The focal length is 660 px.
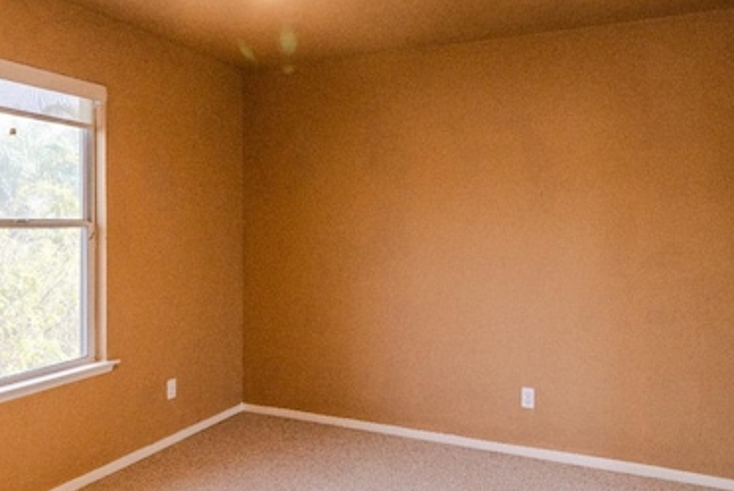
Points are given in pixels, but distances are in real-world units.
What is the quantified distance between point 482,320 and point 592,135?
1.24m

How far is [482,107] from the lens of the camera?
405 cm

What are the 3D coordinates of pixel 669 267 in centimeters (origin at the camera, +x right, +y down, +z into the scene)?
(159, 11, 373)

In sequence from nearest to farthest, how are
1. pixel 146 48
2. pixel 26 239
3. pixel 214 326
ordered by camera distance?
pixel 26 239
pixel 146 48
pixel 214 326

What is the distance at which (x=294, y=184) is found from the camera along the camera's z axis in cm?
454

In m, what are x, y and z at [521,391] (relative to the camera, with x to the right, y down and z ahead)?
(0.89, 0.86, 4.04)

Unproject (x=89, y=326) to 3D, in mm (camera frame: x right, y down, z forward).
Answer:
(-1493, 436, 3434)

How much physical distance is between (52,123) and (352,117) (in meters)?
1.91

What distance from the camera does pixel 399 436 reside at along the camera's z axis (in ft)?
14.1

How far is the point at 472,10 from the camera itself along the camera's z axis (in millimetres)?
3481

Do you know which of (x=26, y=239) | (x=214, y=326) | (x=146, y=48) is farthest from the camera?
(x=214, y=326)

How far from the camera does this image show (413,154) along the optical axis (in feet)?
13.9

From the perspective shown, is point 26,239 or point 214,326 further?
point 214,326

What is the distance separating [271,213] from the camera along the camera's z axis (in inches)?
182

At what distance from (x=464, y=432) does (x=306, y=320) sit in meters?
1.25

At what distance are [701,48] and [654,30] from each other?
0.82 feet

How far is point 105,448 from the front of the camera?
347cm

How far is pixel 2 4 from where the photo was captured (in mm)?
2804

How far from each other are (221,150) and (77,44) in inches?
53.7

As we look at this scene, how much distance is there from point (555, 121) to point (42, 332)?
3.00 metres

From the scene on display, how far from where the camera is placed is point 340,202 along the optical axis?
443 cm

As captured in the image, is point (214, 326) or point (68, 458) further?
point (214, 326)
